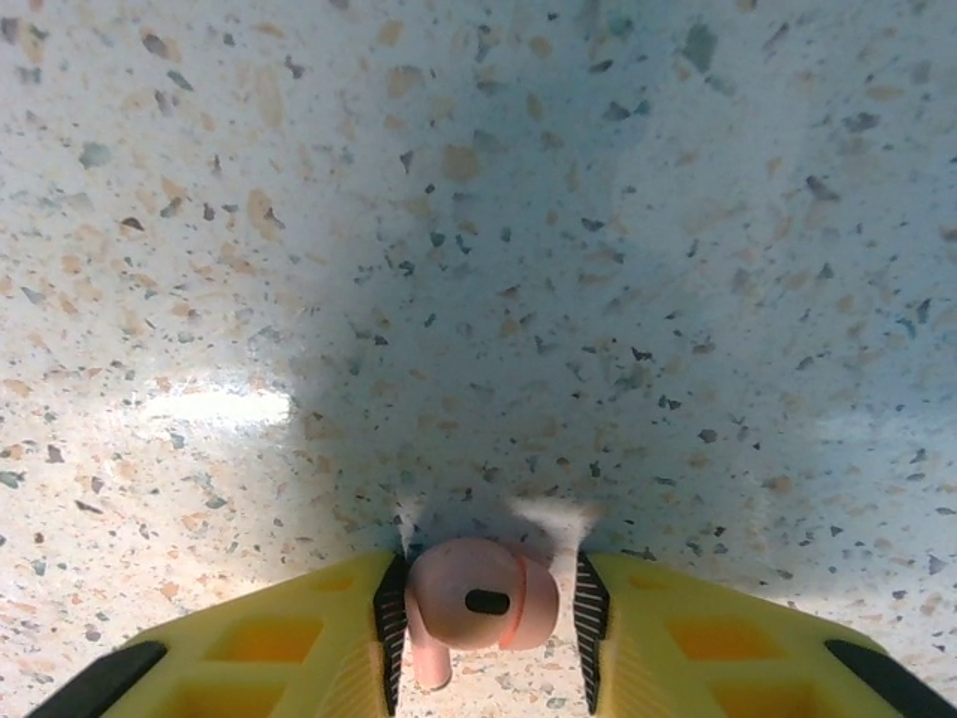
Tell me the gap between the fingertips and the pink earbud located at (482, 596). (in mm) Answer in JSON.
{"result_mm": 14}

